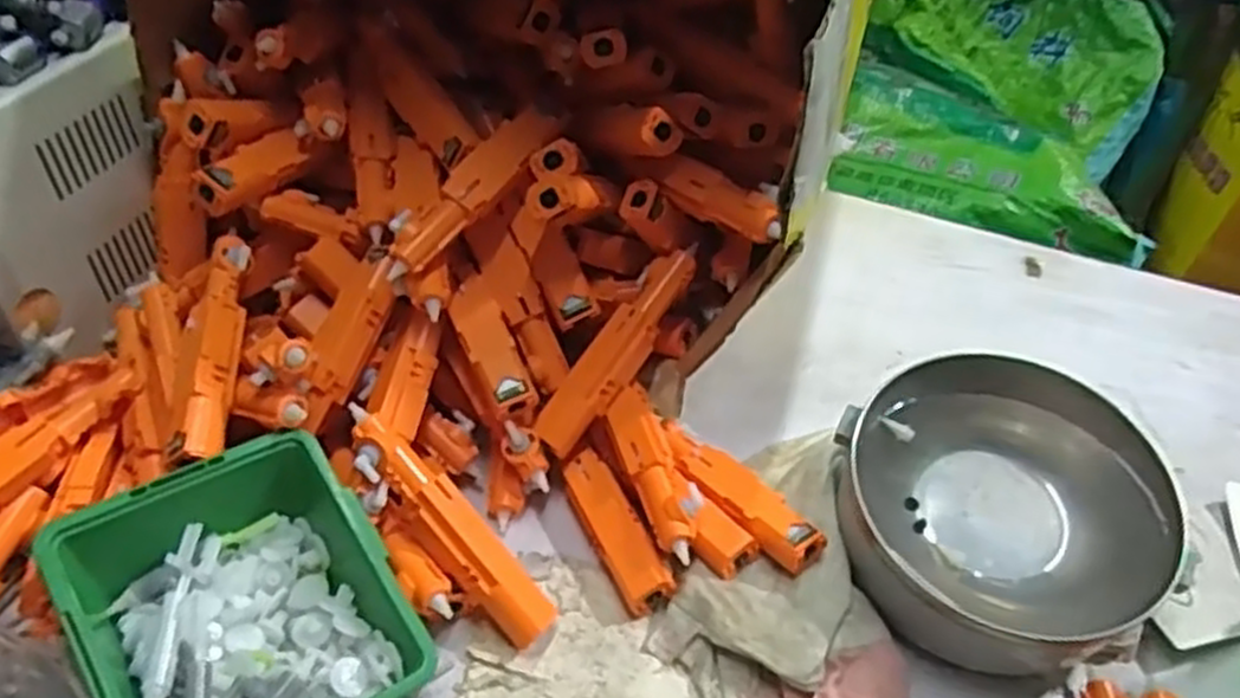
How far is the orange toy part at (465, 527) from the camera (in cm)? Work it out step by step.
Endpoints: (350, 406), (545, 633)
Physical size ≈ 13.4 cm
Apparent size = √((545 - 350)² + (633 - 406)²) = 299 px
Focal length ≈ 920 px
Distance from the camera = focal length × physical size / apparent size = 920 × 13.4 / 299 = 41.2 cm
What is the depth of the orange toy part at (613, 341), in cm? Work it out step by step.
Endpoints: (693, 252), (547, 446)
Physical size ≈ 12.3 cm
Apparent size = √((693 - 547)² + (446 - 252)²) = 243 px
Distance from the camera = focal length × physical size / apparent size = 920 × 12.3 / 243 = 46.6 cm
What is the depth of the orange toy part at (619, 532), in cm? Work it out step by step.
Endpoints: (573, 456), (655, 601)
Physical size ≈ 8.1 cm
Apparent size = √((655 - 573)² + (601 - 456)²) = 167 px
Distance from the camera = focal length × physical size / apparent size = 920 × 8.1 / 167 = 44.6 cm
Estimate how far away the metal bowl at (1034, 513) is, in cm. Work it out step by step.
Endpoints: (836, 513), (1187, 513)
Physical size ≈ 16.7 cm
Apparent size = 1187 - 836 = 351 px
Distance from the camera = focal length × physical size / apparent size = 920 × 16.7 / 351 = 43.8 cm
